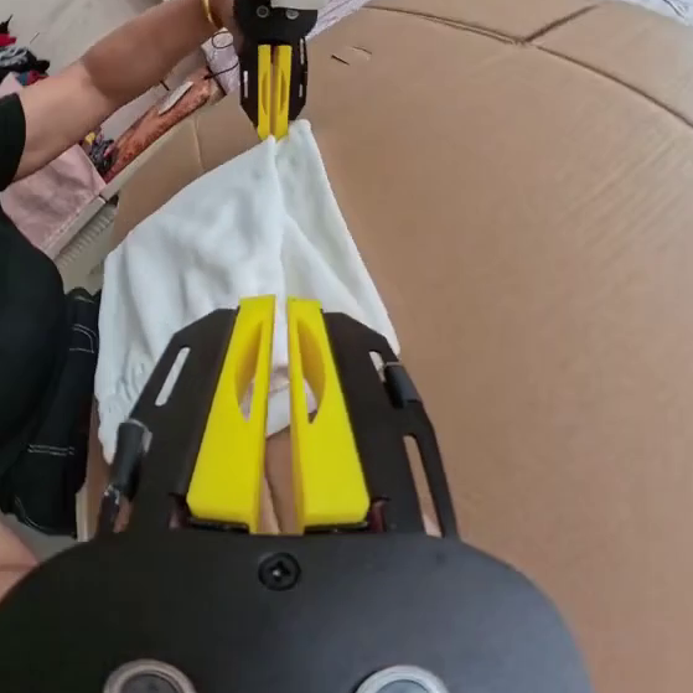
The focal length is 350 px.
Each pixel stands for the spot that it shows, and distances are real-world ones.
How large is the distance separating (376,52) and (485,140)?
1.447 feet

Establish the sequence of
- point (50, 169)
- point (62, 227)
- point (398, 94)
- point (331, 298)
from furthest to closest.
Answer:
1. point (62, 227)
2. point (50, 169)
3. point (398, 94)
4. point (331, 298)

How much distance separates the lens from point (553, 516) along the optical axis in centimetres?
23.1

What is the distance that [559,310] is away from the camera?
28.5cm

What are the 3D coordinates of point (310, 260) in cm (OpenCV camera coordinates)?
(-3.7, -9.2, 36.7)

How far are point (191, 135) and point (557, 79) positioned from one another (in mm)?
944

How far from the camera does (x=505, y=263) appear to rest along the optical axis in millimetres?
321

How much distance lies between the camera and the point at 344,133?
51.4cm

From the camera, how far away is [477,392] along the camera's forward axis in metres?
0.29

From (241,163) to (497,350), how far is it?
1.482 ft

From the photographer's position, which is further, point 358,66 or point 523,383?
point 358,66

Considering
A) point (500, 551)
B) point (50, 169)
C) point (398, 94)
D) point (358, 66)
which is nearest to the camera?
point (500, 551)

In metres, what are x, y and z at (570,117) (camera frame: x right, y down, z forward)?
(0.305, -0.274, 0.342)

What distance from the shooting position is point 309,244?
38.6cm

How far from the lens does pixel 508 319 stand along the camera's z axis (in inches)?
11.91

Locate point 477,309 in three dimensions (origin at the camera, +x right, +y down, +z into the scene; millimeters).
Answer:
(124, -32, 318)

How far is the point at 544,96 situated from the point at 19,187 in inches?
79.79

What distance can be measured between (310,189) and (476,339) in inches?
11.31

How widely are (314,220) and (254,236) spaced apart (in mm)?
77

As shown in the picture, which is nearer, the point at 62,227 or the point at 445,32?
the point at 445,32

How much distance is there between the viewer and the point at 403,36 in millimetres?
585

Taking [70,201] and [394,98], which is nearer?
[394,98]

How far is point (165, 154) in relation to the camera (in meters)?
0.87
